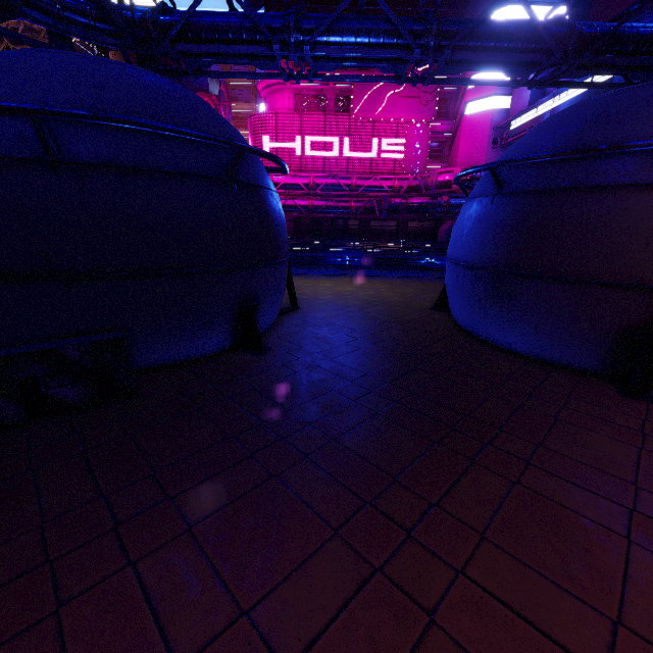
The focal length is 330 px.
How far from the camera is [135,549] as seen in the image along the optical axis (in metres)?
2.59

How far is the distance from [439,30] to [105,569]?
53.3 ft

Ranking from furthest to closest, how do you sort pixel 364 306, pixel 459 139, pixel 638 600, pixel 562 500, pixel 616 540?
pixel 459 139, pixel 364 306, pixel 562 500, pixel 616 540, pixel 638 600

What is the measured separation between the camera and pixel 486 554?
2.63 meters

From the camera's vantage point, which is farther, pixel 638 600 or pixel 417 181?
pixel 417 181

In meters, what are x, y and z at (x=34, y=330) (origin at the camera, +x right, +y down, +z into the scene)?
(-4.27, 0.05, 4.77)

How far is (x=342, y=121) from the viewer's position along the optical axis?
1511 inches

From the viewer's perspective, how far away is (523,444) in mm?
3996

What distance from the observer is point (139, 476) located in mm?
3324

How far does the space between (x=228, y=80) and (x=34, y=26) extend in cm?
2895

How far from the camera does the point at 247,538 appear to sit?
8.89 feet

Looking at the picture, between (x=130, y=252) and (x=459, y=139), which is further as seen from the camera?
(x=459, y=139)

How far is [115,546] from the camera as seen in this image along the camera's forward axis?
261cm

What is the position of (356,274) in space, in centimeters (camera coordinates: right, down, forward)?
(158, -270, 1712)

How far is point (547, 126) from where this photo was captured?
6801 millimetres

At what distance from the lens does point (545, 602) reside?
2301 millimetres

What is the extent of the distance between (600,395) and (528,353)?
5.21ft

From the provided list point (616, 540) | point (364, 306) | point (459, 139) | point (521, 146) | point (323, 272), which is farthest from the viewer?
point (459, 139)

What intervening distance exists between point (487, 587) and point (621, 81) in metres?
28.5

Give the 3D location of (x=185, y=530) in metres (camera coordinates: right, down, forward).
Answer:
(-1.20, 1.73, 2.77)

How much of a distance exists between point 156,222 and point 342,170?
39.4 metres

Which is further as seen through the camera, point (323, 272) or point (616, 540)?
point (323, 272)

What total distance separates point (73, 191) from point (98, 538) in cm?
434
